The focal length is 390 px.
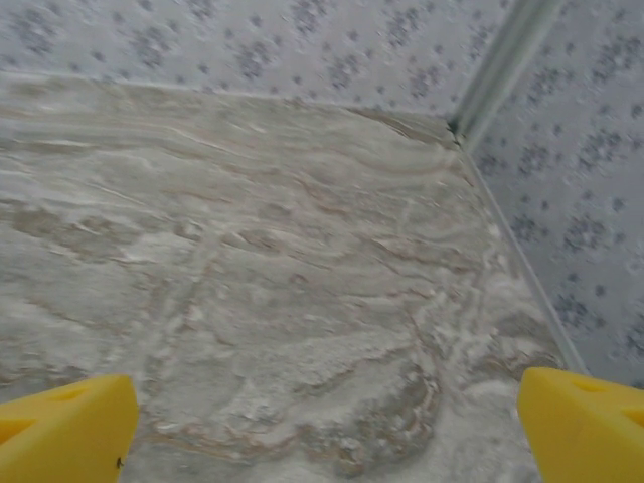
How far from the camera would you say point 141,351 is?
0.273 metres

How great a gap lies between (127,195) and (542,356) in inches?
15.59

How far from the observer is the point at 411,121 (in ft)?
1.739

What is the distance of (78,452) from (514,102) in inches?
22.52

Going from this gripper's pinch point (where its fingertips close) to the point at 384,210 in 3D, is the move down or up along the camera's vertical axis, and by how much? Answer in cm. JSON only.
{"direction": "up", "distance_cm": 6.8}

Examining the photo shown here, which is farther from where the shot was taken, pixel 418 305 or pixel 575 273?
pixel 575 273

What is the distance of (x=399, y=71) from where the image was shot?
51.8cm

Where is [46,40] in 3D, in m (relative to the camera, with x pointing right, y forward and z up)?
(-0.301, 0.424, 0.219)

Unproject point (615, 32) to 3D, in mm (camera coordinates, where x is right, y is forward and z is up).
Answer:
(284, 380, 204)

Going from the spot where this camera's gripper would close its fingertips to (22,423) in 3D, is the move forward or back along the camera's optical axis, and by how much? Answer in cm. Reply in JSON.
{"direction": "back", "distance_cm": 2.2}

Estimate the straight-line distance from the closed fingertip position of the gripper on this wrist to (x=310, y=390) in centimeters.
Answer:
20.2

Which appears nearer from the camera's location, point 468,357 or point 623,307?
point 468,357

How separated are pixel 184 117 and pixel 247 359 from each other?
11.32 inches

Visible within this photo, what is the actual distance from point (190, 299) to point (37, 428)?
244 mm

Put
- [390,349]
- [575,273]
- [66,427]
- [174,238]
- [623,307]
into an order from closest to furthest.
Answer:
[66,427]
[390,349]
[174,238]
[623,307]
[575,273]

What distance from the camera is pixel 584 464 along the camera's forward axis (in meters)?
0.073

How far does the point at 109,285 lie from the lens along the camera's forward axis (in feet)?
0.977

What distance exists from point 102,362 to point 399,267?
0.253 m

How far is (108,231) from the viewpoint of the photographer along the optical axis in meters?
0.326

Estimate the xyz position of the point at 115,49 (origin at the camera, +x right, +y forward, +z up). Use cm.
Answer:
(-23.6, 44.1, 21.8)

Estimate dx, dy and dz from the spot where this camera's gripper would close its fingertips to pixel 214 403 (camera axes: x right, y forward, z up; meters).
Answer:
(-0.074, 0.170, -0.073)

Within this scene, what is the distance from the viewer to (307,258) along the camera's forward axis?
13.94 inches

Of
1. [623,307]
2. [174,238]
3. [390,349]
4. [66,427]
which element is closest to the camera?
[66,427]

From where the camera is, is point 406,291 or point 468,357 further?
point 406,291

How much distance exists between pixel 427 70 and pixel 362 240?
28.7 cm

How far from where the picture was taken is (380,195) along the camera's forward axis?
426 mm

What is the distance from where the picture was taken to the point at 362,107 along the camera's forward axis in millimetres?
541
